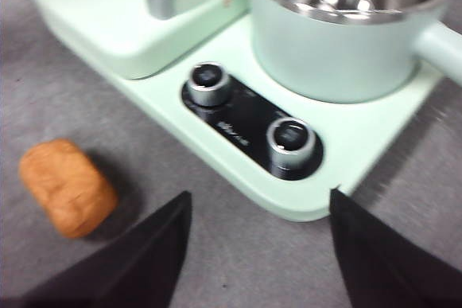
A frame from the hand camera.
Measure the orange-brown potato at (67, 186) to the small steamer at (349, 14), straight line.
They're about 229 mm apart.
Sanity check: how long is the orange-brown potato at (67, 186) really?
Around 82 mm, longest side.
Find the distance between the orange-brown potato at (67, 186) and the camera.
260 mm, roughly.
